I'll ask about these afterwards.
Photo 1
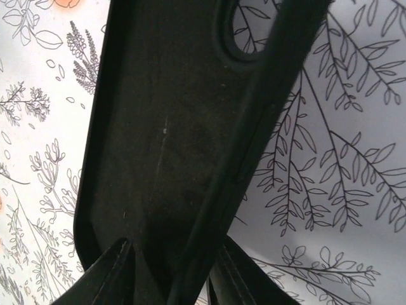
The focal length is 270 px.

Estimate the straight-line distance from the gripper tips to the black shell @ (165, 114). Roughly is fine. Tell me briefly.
roughly 2 in

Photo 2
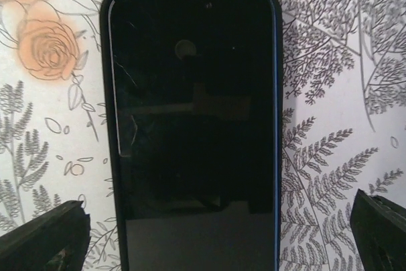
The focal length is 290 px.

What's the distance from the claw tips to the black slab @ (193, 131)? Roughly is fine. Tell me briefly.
About 2 in from the black slab @ (193, 131).

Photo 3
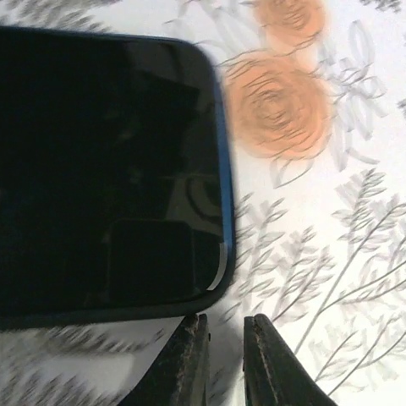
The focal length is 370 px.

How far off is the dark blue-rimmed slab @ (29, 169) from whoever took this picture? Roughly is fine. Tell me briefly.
The camera is 4 in from the dark blue-rimmed slab @ (29, 169).

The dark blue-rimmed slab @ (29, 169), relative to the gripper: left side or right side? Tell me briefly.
Easy: left.

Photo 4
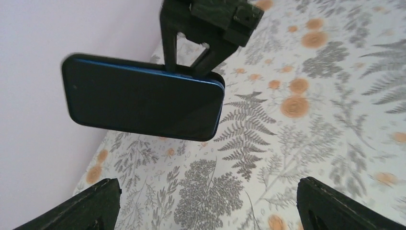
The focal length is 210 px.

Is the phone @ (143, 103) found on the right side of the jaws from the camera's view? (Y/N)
N.

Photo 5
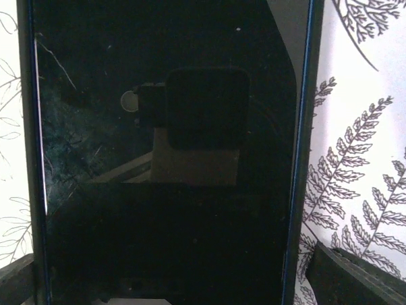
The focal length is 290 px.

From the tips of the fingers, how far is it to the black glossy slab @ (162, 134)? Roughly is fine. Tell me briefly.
2 in.

